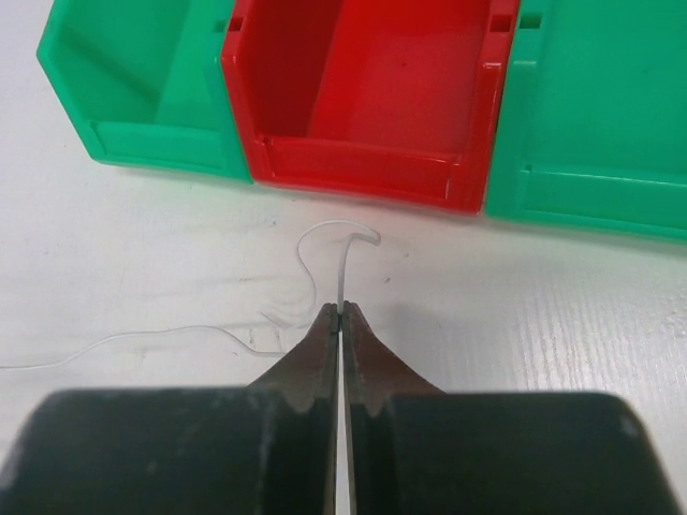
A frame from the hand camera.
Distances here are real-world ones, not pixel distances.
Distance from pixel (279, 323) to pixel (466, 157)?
13.3cm

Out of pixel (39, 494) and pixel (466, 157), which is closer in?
Pixel (39, 494)

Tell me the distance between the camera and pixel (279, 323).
23.6cm

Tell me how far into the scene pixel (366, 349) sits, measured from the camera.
10.0cm

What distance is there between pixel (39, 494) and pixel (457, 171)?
17.2cm

